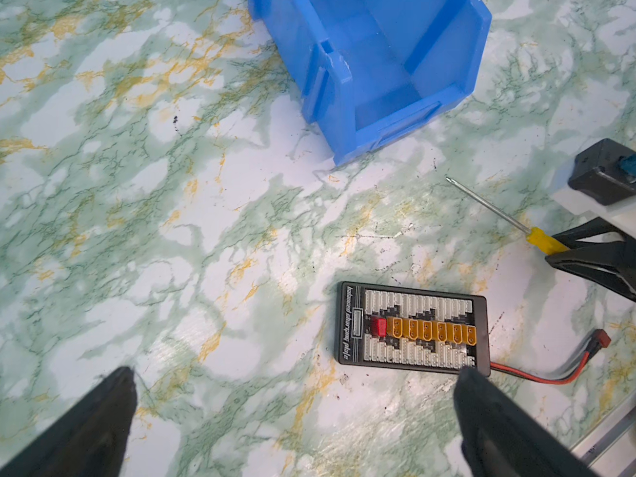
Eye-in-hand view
| the bin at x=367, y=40 lateral displacement from the fingertips (cm; use signs: + is right) | 9.4 |
| sideways offset of the screwdriver from fingertips (cm; count right as positive) | 25.2 |
| the bin forward separation from the fingertips along the tool axis (cm) | 36.4 |
| the screwdriver z-depth (cm) | 32.2 |
